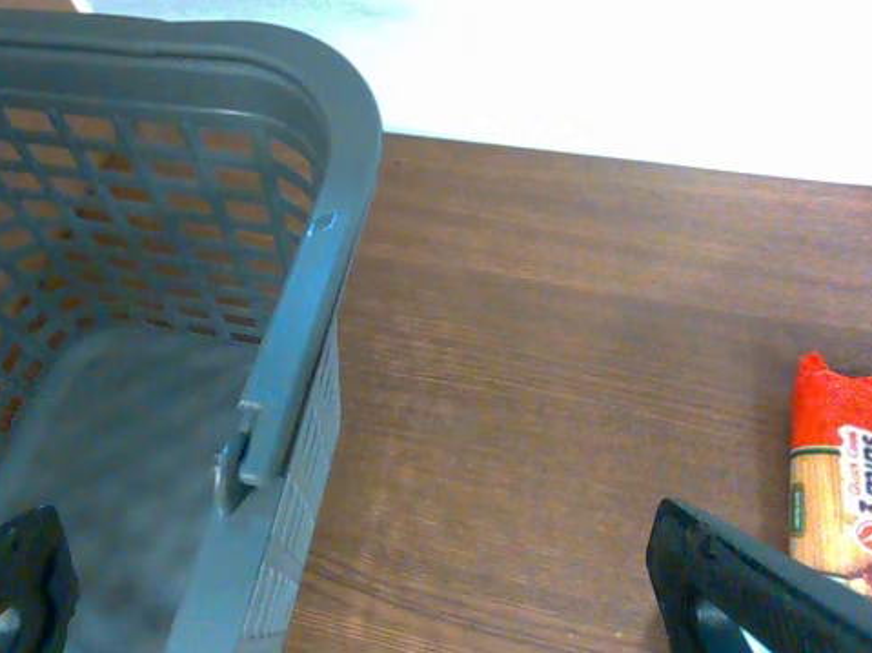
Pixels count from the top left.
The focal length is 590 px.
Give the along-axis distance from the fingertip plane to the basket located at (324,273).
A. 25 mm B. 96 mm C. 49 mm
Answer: B
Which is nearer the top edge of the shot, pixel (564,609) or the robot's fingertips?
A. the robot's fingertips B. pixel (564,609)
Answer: A
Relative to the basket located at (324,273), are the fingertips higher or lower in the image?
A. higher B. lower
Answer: B
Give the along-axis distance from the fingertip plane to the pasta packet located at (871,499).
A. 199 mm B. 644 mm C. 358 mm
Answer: A
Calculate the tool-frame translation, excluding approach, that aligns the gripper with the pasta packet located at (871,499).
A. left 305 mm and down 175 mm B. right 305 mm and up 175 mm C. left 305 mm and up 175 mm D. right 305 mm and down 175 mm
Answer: D
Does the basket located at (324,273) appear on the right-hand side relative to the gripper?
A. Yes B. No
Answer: B
